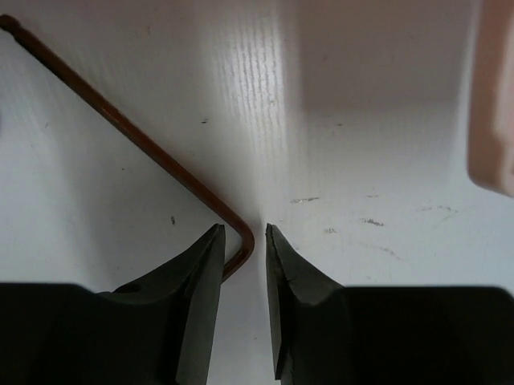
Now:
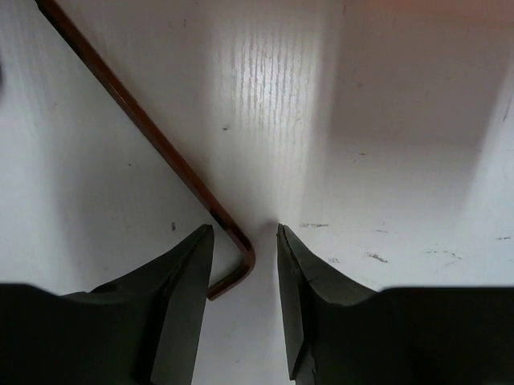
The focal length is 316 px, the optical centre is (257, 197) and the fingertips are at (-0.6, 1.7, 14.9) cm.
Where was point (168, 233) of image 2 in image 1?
[169, 227]
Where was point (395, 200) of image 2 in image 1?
[380, 164]
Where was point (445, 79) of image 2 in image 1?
[408, 39]
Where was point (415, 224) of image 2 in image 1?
[405, 184]
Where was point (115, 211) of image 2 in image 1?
[117, 214]
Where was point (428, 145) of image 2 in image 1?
[404, 106]
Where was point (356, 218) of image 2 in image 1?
[345, 187]
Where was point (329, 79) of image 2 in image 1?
[294, 58]
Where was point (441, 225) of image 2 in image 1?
[431, 182]
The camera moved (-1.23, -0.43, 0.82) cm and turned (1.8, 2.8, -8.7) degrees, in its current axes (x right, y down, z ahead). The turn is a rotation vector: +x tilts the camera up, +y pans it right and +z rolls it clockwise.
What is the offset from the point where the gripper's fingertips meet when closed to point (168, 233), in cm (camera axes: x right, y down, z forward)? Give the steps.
Same point in image 1: (169, 227)
Lens distortion: small
Without the rotation = (169, 227) rotated by (-1.8, -2.8, 8.7) degrees = (148, 222)
Disparity in x = 148 − 168 = -20 px
Pixels from centre = 148 − 257 = -109 px
Depth = (focal length × move right − pixels from centre × move ahead) / disparity = (316 × (-1.23) − (-109) × 0.82) / (-20) = (-388.68 − (-89.38)) / (-20) = -299.3 / (-20) = 15.0 cm
Right of the camera = (x − centre x) × depth / focal length = (168 − 257) × 15.0 / 316 = -4.2 cm
Down from the camera = (y − centre y) × depth / focal length = (233 − 197) × 15.0 / 316 = 1.7 cm
From the fingertips = (right, down, depth) − fingertips = (-4.2, 1.7, 15.0) − (-0.6, 1.7, 14.9) = (-3.6, 0.0, 0.1) cm
Between the fingers? maybe
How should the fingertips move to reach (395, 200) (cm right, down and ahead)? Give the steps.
Same point in image 1: (380, 164)
Lens distortion: small
Without the rotation = (380, 164) rotated by (-1.8, -2.8, 8.7) degrees = (365, 192)
Disparity in x = 365 − 395 = -30 px
Pixels from centre = 365 − 257 = 108 px
Depth = (focal length × move right − pixels from centre × move ahead) / disparity = (316 × (-1.23) − 108 × 0.82) / (-30) = (-388.68 − 88.56) / (-30) = -477.24 / (-30) = 15.9 cm
Right of the camera = (x − centre x) × depth / focal length = (395 − 257) × 15.9 / 316 = 6.9 cm
Down from the camera = (y − centre y) × depth / focal length = (200 − 197) × 15.9 / 316 = 0.2 cm
From the fingertips = (right, down, depth) − fingertips = (6.9, 0.2, 15.9) − (-0.6, 1.7, 14.9) = (7.5, -1.5, 1.0) cm
Between the fingers? no
